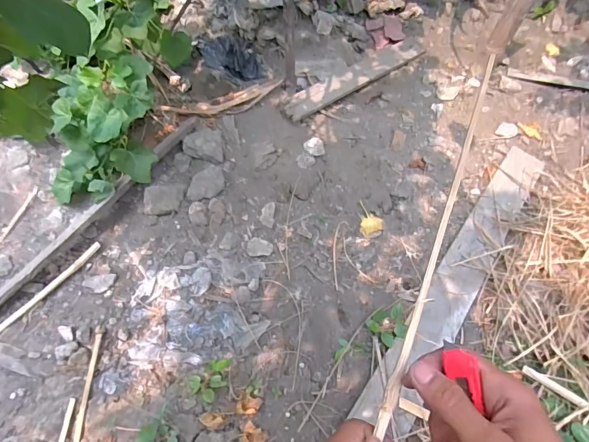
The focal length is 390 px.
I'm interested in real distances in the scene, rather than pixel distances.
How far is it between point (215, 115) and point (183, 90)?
0.491 feet

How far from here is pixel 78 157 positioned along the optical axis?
107.0 centimetres

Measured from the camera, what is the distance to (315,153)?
3.748ft

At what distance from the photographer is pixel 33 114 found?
21.65 inches

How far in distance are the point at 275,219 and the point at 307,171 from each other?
0.173 m

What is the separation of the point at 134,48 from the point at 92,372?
2.969 feet

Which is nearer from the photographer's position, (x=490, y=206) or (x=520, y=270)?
(x=520, y=270)

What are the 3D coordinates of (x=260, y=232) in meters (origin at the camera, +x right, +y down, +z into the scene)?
(-0.091, 0.030, 1.049)

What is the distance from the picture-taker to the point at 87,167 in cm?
103.9

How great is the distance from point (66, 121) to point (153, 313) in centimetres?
52.0

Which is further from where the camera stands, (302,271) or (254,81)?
(254,81)

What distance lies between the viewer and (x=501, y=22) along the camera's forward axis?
114.7 cm

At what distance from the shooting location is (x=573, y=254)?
92.6cm

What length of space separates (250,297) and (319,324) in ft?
0.583

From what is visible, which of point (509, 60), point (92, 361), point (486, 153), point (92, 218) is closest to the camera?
point (92, 361)

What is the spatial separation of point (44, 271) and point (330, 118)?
891mm

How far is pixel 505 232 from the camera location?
1.014 m

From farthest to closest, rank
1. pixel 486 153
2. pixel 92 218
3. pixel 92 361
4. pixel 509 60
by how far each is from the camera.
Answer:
pixel 509 60, pixel 486 153, pixel 92 218, pixel 92 361

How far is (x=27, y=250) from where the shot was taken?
1.029 meters

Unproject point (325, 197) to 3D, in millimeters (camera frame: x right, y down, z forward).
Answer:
(89, -68, 1111)

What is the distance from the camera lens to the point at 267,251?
102.3 centimetres

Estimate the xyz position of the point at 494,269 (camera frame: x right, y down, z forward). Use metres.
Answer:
(0.481, 0.117, 0.941)

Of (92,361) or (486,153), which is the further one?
(486,153)
